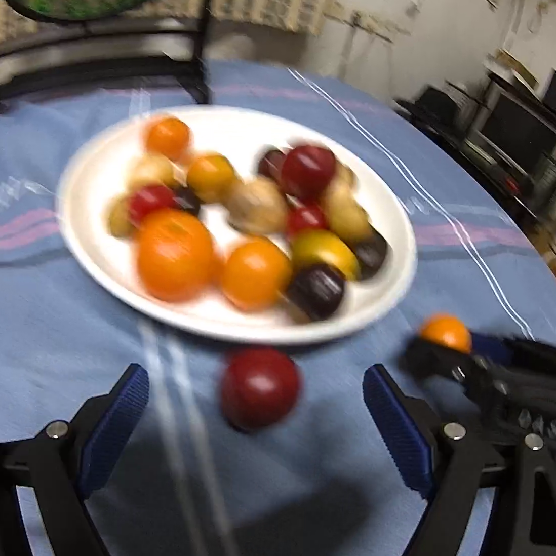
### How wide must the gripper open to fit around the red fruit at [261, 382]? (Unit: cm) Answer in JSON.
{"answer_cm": 3.2}

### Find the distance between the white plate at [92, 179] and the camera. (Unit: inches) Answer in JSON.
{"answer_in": 7.6}

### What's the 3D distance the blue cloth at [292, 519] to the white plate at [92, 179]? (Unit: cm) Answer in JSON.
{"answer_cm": 24.0}

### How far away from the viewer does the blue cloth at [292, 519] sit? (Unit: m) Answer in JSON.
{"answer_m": 0.109}

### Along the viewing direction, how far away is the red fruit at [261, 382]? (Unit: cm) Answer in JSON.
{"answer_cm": 11.7}

